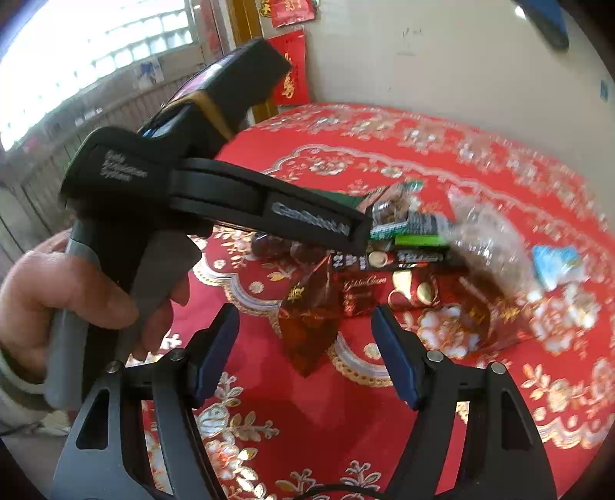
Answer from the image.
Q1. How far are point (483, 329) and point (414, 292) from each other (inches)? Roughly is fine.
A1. Straight line: 2 inches.

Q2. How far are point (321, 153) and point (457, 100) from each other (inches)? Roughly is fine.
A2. Straight line: 16 inches.

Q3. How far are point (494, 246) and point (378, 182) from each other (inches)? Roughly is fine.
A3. Straight line: 7 inches.

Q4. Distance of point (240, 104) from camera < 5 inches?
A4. yep

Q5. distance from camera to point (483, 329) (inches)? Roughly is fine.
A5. It's about 5 inches away.

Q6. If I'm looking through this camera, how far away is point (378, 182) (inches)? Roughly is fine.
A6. It's 11 inches away.

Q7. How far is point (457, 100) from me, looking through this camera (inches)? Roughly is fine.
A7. Its depth is about 16 inches.

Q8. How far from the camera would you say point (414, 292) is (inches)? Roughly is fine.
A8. 6 inches or so.

